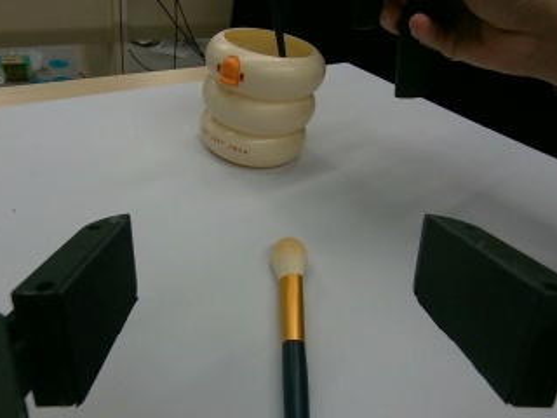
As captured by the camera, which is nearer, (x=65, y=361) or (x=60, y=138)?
(x=65, y=361)

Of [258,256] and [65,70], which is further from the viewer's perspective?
[65,70]

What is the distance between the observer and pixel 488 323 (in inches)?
3.33

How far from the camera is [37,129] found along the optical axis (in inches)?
12.73

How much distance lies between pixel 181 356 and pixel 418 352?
0.138 metres

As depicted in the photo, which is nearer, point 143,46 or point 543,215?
point 543,215

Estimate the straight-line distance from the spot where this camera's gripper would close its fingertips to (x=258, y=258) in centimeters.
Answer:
14.9

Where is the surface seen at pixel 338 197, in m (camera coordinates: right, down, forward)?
(0.052, -0.010, 0.340)

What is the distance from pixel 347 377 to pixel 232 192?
167 millimetres

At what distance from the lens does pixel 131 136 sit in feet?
1.137

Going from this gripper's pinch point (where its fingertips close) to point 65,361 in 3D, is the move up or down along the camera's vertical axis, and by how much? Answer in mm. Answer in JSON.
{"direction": "down", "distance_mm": 18}

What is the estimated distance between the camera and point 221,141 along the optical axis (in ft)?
1.081

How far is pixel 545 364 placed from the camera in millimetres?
76

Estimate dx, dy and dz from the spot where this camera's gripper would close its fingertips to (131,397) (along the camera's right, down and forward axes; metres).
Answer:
(-0.069, 0.081, 0.057)

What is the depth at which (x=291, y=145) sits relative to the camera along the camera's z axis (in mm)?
342

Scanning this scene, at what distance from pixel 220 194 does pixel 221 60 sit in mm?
105

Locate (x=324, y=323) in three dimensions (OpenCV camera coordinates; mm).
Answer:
(27, 69, 231)

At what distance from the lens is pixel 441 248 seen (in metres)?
0.099

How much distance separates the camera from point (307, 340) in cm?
21.8

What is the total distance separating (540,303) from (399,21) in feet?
0.884

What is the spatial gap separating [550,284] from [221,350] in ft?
0.534

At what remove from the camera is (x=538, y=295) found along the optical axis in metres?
0.073

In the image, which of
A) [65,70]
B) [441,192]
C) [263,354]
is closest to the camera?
[263,354]

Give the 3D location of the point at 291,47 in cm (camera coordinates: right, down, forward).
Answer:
(1.1, -14.8, 34.9)

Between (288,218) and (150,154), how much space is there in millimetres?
138

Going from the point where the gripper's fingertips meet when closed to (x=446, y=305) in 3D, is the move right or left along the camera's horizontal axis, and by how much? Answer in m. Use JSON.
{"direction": "right", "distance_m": 0.042}

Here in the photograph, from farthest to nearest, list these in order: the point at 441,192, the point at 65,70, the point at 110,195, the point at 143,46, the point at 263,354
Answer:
the point at 143,46, the point at 65,70, the point at 441,192, the point at 110,195, the point at 263,354
